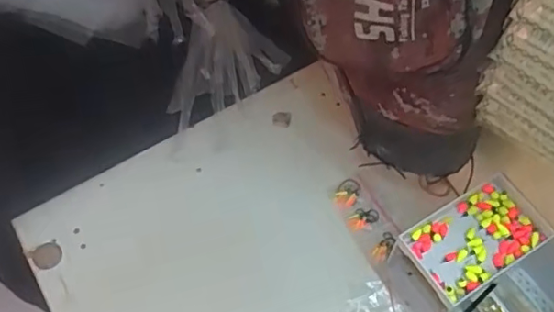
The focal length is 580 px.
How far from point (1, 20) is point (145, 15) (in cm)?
20.8

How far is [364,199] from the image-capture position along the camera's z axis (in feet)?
2.394

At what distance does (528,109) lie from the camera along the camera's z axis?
1.537 feet

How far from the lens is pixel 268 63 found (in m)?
0.801

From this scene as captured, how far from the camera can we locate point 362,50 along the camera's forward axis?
1.611ft

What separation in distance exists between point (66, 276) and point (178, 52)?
1.126ft

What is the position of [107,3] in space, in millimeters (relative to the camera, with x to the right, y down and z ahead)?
(-262, -236, 889)

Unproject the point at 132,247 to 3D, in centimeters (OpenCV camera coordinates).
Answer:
(-18.0, 11.4, 71.6)

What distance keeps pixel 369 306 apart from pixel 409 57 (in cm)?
32.1

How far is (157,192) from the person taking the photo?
743 mm

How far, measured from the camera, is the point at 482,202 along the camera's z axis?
25.02 inches

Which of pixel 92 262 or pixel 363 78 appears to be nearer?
pixel 363 78

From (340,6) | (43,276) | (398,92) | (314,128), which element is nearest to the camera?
(340,6)

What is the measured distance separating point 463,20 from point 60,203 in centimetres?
53.7

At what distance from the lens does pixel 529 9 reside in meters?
0.397

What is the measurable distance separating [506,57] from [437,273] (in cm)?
25.3

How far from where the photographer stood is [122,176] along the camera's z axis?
0.750 meters

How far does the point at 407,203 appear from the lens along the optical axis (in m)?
0.737

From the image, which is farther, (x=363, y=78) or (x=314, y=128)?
(x=314, y=128)

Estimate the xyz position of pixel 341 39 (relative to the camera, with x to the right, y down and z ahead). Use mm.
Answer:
(54, -98, 483)

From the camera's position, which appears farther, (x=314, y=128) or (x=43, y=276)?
(x=314, y=128)

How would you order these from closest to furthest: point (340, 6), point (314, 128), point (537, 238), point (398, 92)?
point (340, 6) < point (398, 92) < point (537, 238) < point (314, 128)

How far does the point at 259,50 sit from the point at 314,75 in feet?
0.279
